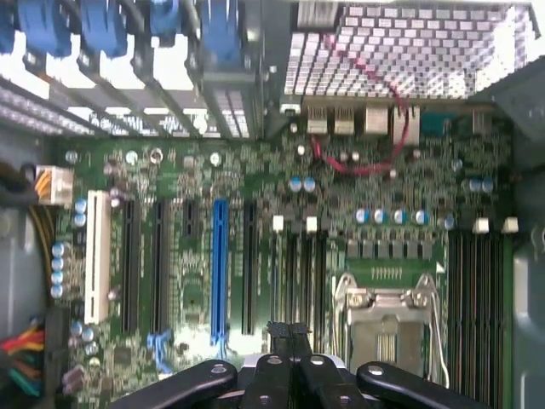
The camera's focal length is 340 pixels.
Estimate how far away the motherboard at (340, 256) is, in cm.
23.7
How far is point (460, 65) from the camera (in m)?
0.158
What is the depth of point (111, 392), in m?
0.231
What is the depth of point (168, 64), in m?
0.129
